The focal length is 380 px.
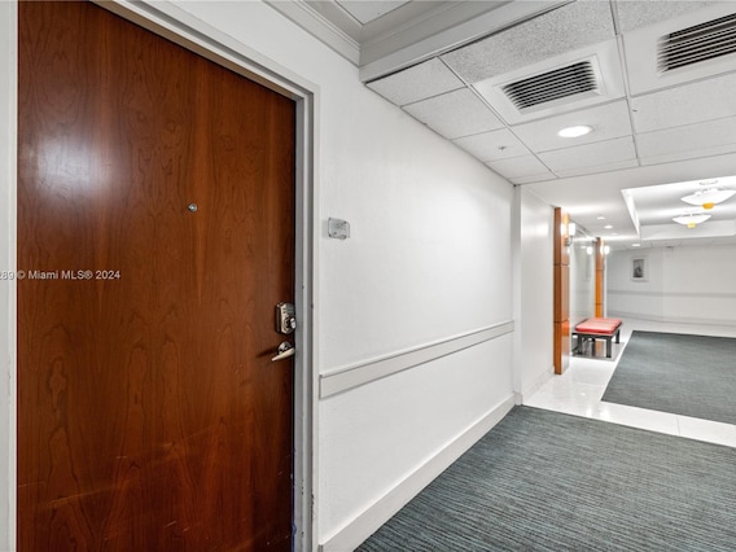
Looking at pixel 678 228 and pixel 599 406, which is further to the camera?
pixel 678 228

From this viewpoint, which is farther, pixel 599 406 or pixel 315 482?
pixel 599 406

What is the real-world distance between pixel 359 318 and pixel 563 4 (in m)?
1.69

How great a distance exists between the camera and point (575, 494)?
103 inches

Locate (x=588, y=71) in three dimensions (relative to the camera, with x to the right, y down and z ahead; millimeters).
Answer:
(1200, -1108, 2066)

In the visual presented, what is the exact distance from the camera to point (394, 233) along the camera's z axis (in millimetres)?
2419

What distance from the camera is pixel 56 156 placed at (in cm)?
116

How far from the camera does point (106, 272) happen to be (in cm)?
127

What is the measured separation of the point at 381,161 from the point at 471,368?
6.78 ft

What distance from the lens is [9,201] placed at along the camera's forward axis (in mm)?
1022

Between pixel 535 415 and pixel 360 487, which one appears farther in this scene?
pixel 535 415

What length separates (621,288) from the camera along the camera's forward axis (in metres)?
14.5

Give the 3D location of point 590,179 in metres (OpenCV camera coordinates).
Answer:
(2.45, -1.06, 4.19)

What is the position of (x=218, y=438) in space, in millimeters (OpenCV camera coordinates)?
(-620, 674, 1583)

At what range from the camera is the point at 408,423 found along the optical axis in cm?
258

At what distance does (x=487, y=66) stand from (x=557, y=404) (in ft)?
13.0

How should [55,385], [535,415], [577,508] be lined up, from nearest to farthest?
[55,385]
[577,508]
[535,415]

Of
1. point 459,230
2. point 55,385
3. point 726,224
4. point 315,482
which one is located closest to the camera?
point 55,385

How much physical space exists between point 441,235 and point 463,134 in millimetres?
792

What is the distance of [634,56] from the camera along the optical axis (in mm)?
1903

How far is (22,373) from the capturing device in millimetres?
1089

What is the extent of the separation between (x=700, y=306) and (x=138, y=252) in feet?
53.3

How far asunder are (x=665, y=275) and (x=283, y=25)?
1572 cm
